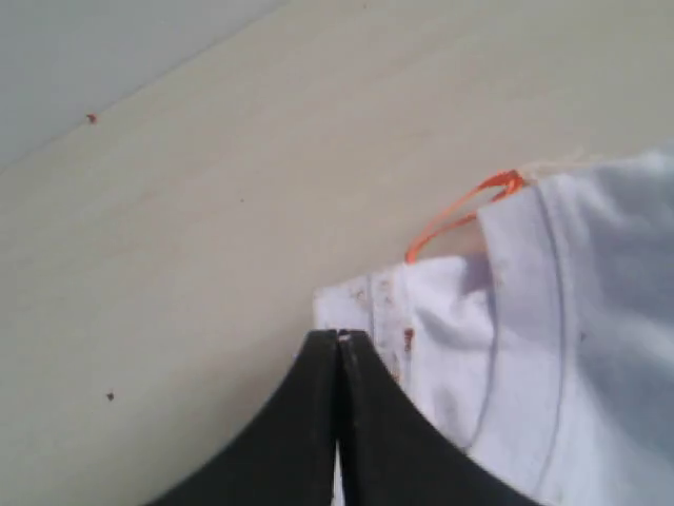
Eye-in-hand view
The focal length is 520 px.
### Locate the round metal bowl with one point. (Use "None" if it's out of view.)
None

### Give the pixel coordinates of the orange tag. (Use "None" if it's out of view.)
(453, 216)

